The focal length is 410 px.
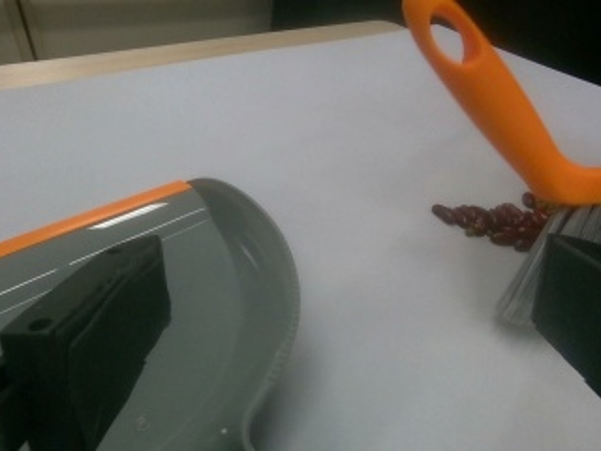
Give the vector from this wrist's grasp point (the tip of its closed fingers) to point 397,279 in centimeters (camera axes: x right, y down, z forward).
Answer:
(3.8, 2.0, 9.8)

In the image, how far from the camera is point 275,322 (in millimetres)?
181

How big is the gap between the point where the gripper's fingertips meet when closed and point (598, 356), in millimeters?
61

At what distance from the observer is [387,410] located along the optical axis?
158mm

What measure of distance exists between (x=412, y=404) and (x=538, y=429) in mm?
51

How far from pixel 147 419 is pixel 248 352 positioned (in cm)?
4.4

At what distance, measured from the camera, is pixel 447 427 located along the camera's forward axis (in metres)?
0.156

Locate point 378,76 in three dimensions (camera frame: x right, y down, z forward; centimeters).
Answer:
(8.3, -15.9, 43.1)

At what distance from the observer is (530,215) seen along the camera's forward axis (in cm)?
26.6

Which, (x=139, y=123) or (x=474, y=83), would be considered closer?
(x=474, y=83)

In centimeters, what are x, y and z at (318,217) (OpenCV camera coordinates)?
(1.1, -0.5, 24.2)

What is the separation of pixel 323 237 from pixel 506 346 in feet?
0.345

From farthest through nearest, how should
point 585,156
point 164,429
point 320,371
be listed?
1. point 585,156
2. point 320,371
3. point 164,429

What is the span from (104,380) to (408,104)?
371mm

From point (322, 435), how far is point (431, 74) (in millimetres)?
420

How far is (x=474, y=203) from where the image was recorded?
0.893 feet

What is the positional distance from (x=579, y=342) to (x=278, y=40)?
0.544 metres

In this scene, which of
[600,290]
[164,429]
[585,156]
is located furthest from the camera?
[585,156]

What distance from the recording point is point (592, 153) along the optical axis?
0.358 metres

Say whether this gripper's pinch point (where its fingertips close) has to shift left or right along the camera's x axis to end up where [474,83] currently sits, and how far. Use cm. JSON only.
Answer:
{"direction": "right", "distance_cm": 5.7}

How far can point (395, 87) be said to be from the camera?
0.413m

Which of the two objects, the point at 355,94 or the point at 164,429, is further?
the point at 355,94

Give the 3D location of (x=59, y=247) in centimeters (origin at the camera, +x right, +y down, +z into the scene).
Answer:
(-11.4, 1.0, 19.4)

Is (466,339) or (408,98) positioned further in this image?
(408,98)

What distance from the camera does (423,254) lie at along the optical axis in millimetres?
228

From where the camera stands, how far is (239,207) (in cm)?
21.1

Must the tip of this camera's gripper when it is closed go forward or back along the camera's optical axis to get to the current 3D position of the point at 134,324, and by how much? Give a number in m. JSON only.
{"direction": "back", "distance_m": 0.033}
